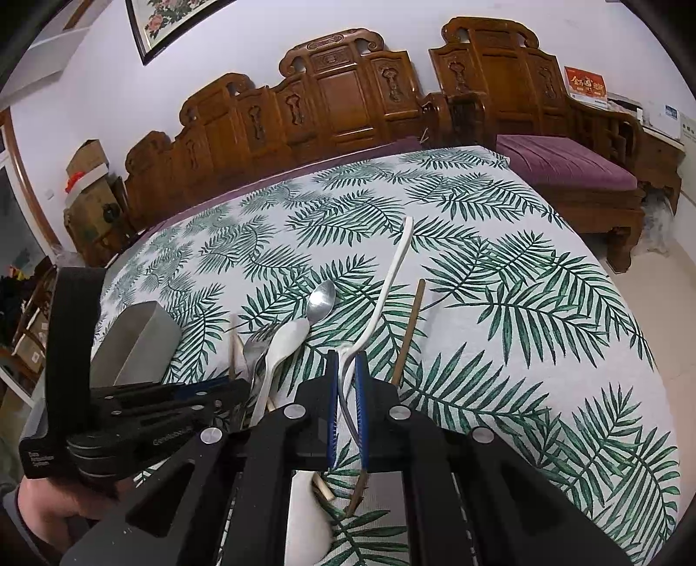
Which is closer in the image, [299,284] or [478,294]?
[478,294]

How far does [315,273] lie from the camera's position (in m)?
0.31

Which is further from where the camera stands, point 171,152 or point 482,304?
point 171,152

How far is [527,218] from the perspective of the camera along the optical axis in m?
0.28

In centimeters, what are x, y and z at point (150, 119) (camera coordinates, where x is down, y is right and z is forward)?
(-117.1, -131.5, 114.1)

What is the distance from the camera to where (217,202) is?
1216mm

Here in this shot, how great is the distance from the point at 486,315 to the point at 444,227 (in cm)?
14.2

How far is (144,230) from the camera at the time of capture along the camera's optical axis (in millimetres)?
1552

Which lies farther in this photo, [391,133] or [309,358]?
[391,133]

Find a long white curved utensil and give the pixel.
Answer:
(393, 270)

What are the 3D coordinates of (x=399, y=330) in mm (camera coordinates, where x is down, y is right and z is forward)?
(30, 44, 219)

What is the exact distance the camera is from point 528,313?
0.19 m

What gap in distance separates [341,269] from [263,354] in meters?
0.13

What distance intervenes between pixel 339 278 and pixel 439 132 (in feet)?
1.83

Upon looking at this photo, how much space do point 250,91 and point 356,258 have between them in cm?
135.4

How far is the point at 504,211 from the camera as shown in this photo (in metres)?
0.30

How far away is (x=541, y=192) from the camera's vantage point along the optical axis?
0.58m

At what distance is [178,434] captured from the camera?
9.9cm
